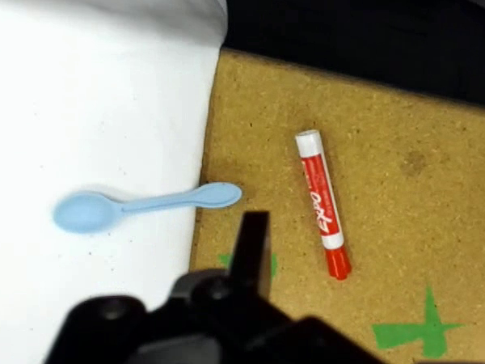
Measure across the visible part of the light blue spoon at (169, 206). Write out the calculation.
Real size ≈ 14.0 cm
Opposite edges: (52, 214), (235, 202)
Size in the image = sqrt((235 - 52)^2 + (214 - 202)^2) = 183 px
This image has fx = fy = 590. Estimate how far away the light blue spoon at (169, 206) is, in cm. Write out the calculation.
Depth = focal length * real size / size in the image = 590 * 14.0 / 183 = 45.1 cm
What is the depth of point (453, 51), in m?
1.118
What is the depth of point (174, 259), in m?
0.467
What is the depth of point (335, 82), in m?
0.437
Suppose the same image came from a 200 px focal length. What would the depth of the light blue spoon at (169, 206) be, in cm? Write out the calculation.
Depth = focal length * real size / size in the image = 200 * 14.0 / 183 = 15.3 cm
